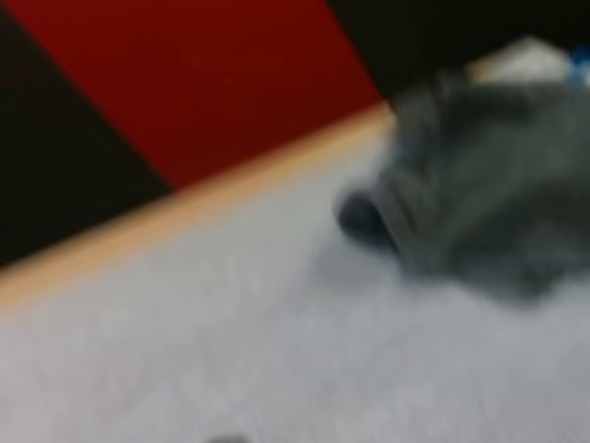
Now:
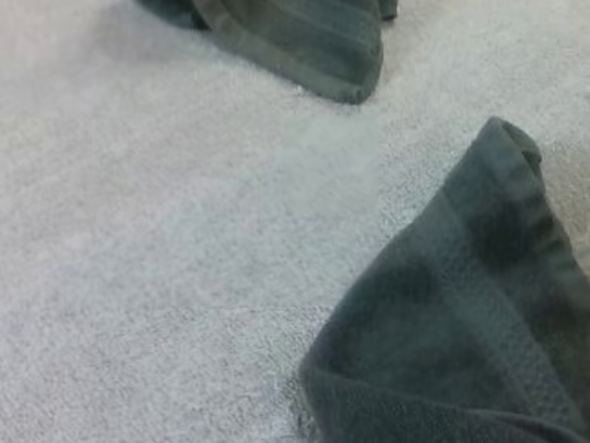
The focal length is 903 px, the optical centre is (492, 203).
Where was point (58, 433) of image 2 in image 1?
out of view
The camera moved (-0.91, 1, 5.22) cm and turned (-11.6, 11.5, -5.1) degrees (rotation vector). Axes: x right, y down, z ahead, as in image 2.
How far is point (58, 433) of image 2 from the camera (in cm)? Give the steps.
Match in image 1: out of view, so can't triangulate
Estimated depth ≈ 39.0 cm
